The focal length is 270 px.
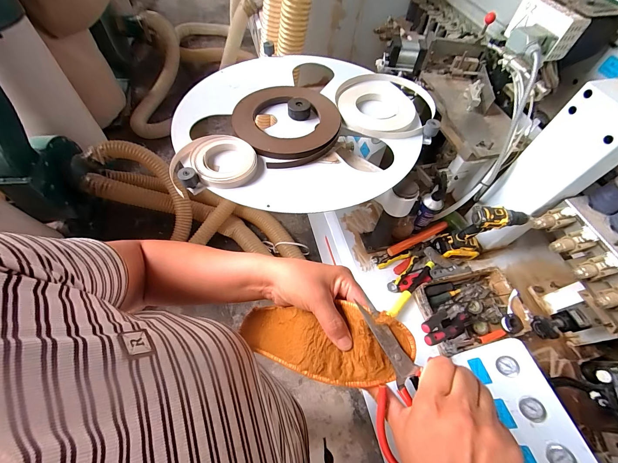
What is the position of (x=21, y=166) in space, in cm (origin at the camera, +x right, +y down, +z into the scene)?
(-118.5, -26.9, 112.5)

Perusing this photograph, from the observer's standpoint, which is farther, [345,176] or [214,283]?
[345,176]

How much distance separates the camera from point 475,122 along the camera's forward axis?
0.89 meters

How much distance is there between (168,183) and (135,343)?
1.60 meters

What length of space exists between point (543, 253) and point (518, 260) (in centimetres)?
9.8

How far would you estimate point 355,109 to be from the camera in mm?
851

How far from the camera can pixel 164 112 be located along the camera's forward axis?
6.923ft

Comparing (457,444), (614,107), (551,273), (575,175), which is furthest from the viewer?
(551,273)

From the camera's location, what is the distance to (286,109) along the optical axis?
2.837 feet

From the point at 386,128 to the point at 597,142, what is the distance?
1.558ft

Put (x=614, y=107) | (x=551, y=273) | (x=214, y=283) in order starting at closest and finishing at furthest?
1. (x=214, y=283)
2. (x=614, y=107)
3. (x=551, y=273)

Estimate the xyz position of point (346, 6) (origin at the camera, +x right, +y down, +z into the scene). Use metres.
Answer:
(0.168, -1.031, 1.246)

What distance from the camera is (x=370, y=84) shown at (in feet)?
3.12

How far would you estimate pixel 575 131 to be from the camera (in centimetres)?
65.4

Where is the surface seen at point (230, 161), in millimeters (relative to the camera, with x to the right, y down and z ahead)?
(-209, -187, 726)

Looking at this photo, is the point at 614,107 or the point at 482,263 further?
the point at 482,263

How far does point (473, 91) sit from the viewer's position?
35.40 inches

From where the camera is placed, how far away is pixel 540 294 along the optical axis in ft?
2.96

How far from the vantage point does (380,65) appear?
1.08m

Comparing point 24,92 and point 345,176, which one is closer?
point 345,176

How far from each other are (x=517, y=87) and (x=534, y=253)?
23.87 inches

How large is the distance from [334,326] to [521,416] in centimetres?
67.4

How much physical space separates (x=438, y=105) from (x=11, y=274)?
122.1cm
